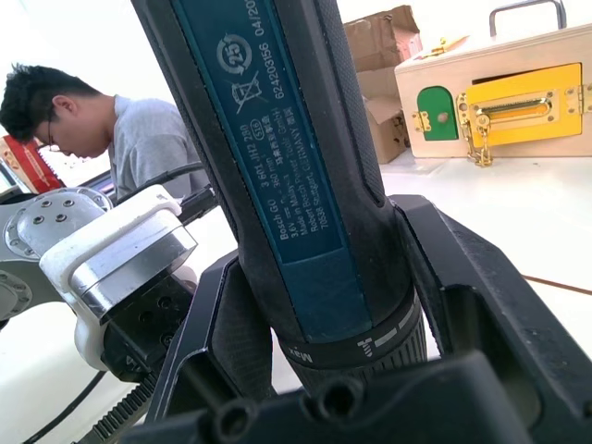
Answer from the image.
distance camera the surface at column 378, row 277 It's roughly 7.3 centimeters from the lens.
Camera-to-surface at column 424, row 246 range? Looks like 6.4 centimeters.
Please tell me the depth of the surface at column 500, row 280 as seen from the camera. It's about 5.8 centimeters away.
Along the optical axis, what's the offset from the surface at column 176, row 210 to the surface at column 431, row 120? It's 28.5 centimeters deeper.
which one closer to camera, the surface at column 379, row 339 or the surface at column 541, row 104? The surface at column 379, row 339 is closest.
I'd like to know the distance between the surface at column 424, row 246 and the surface at column 176, row 210. 10.1 centimeters
Compute the norm of the vector from the surface at column 379, row 339 to the surface at column 500, row 280. It comes to 2.9 centimeters.
